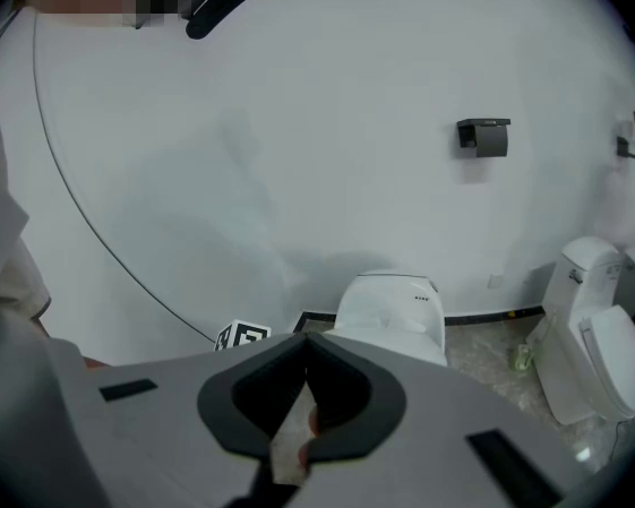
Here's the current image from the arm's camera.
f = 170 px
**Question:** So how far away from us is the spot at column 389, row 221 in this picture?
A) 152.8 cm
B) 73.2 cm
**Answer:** B

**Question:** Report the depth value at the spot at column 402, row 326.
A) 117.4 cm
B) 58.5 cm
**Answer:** B

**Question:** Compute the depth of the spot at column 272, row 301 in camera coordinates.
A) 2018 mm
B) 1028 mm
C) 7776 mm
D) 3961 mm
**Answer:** B

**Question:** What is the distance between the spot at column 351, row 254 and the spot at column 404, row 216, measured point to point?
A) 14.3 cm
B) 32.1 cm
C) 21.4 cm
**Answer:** B

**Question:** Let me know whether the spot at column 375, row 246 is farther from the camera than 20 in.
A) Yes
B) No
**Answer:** A

